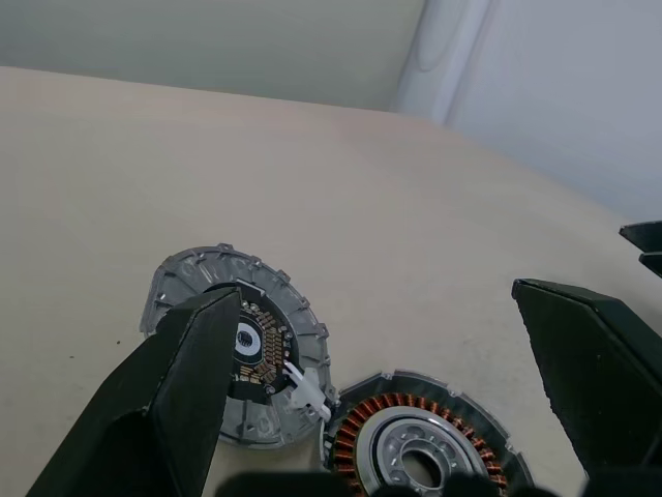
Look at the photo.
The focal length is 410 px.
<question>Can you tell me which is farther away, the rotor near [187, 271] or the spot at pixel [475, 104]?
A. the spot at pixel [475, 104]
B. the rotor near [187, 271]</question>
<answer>A</answer>
